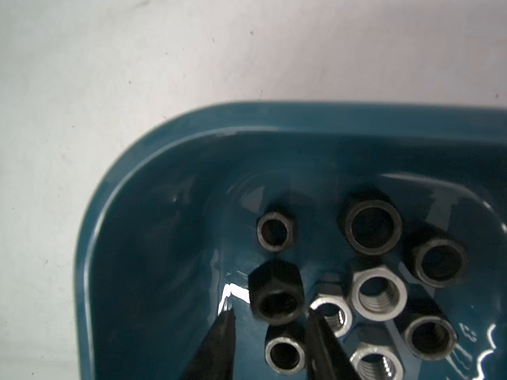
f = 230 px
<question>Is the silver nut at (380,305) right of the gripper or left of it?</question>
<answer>Right</answer>
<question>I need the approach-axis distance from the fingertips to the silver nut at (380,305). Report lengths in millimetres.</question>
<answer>Approximately 10 millimetres</answer>
